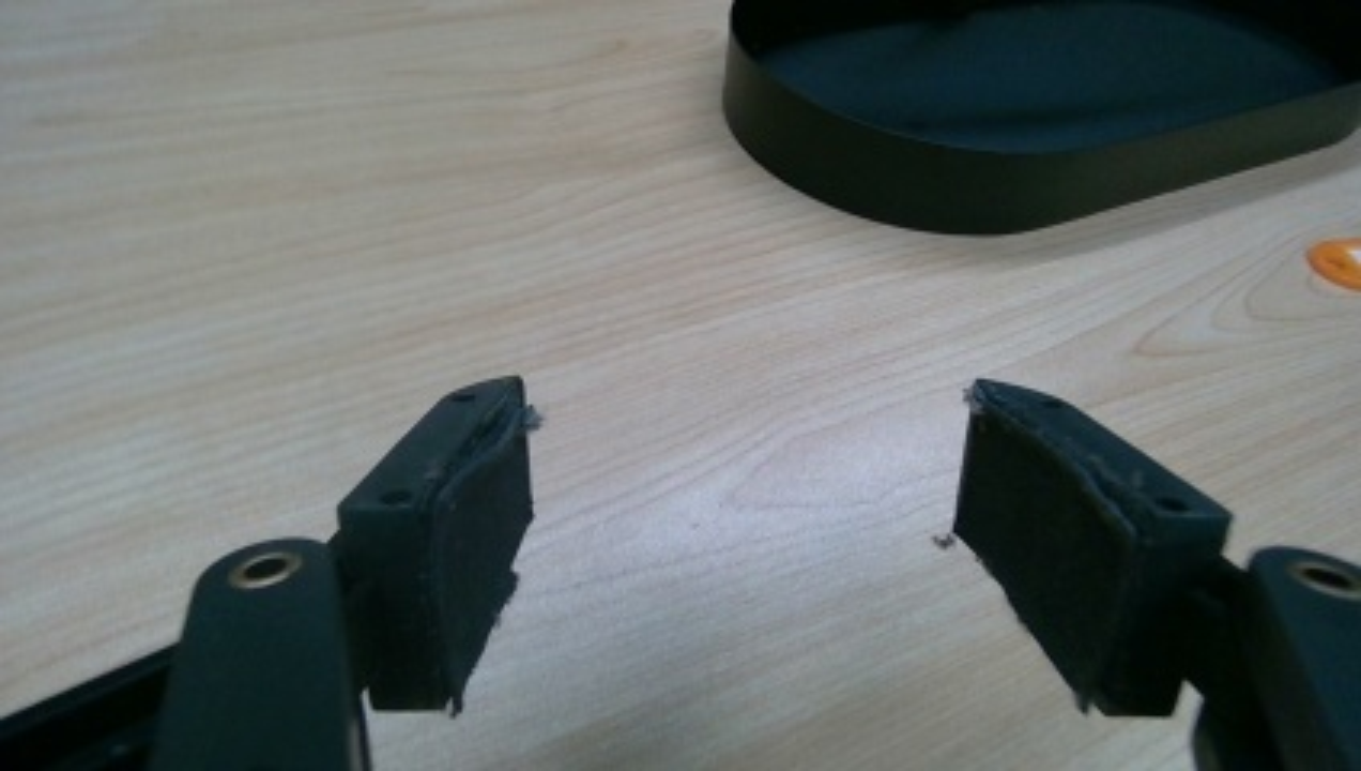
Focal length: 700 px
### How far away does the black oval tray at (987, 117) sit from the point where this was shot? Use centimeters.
27.3

